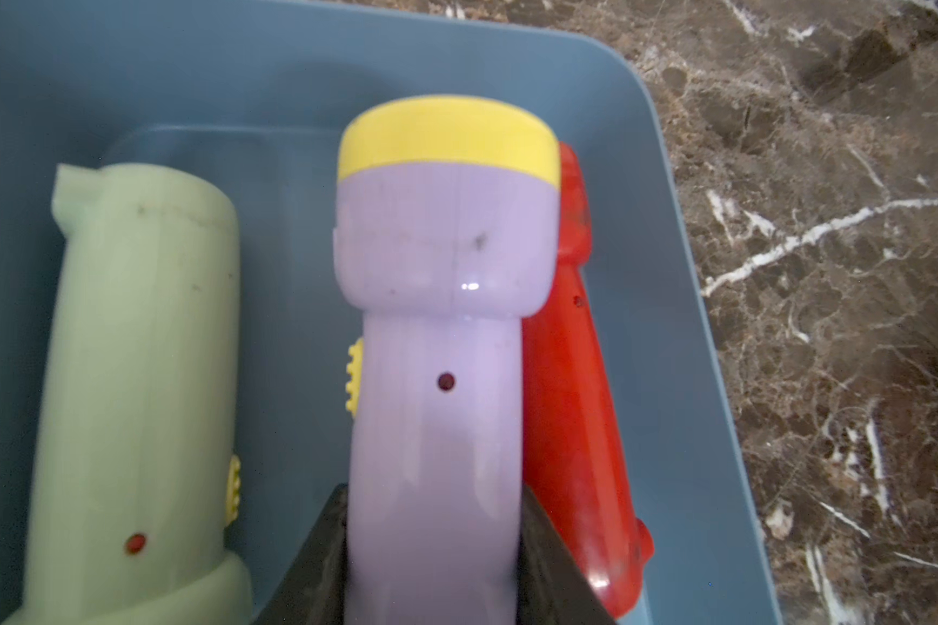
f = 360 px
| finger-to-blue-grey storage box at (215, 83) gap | 0.13 metres |
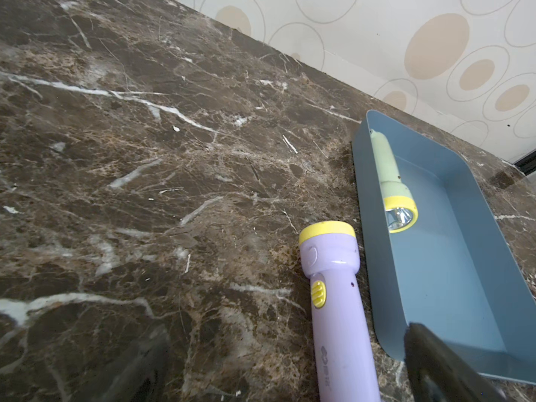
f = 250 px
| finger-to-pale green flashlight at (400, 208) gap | 0.19 metres |
